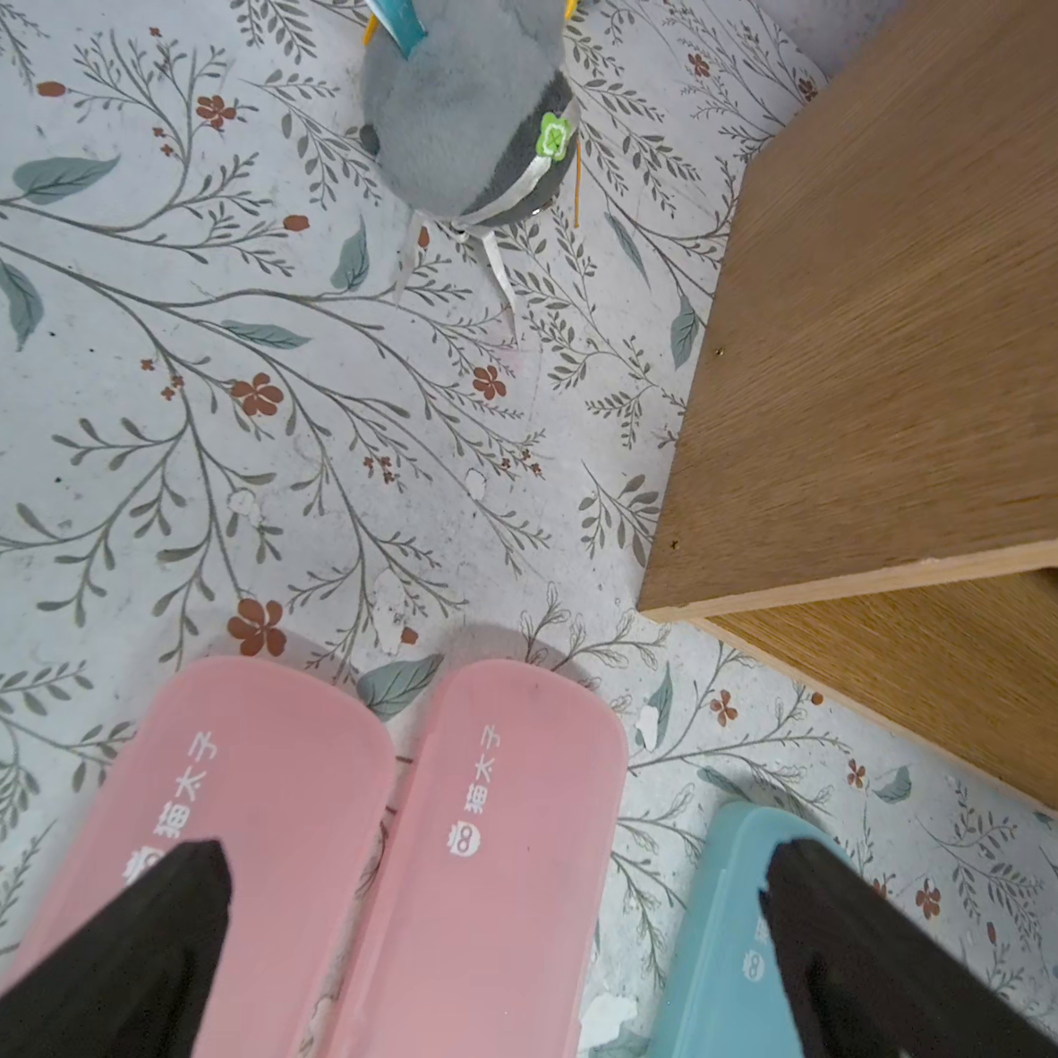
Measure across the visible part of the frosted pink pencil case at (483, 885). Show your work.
Real size ≈ 7.3 cm
Edges: (384, 857), (595, 918)
Apparent size = √((595 − 384)² + (918 − 857)²) = 220 px
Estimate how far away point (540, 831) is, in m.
0.20
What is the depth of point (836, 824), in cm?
27.0
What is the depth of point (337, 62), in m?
0.25
